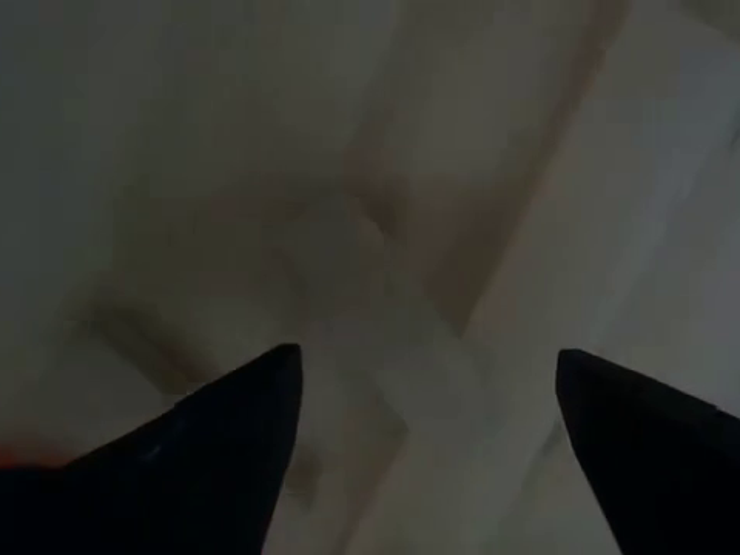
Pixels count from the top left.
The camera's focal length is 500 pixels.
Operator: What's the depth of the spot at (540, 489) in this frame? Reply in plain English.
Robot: 15.9 cm.
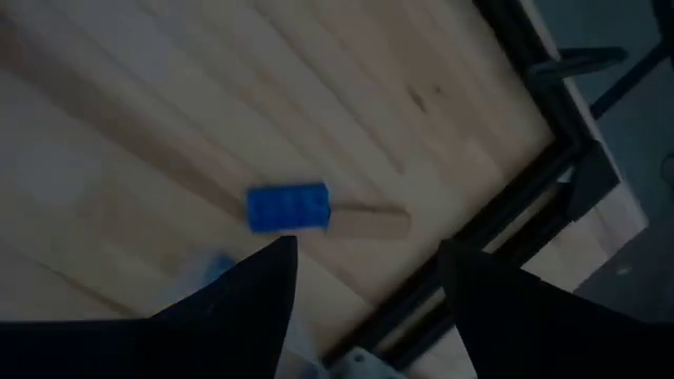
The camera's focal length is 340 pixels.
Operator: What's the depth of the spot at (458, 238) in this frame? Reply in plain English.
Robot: 34.3 cm.
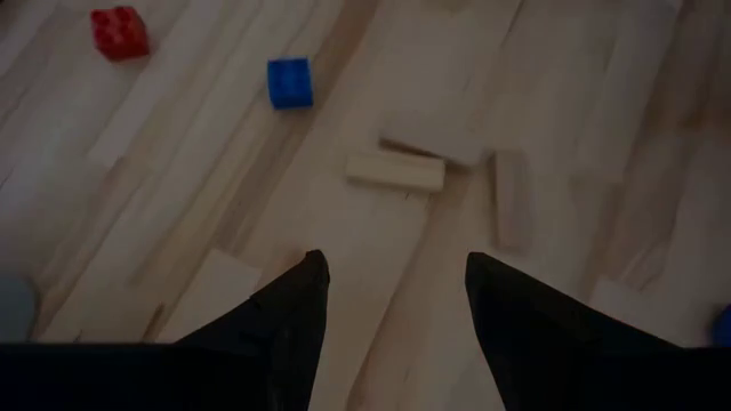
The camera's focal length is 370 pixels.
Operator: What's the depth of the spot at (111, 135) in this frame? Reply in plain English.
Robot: 28.1 cm.
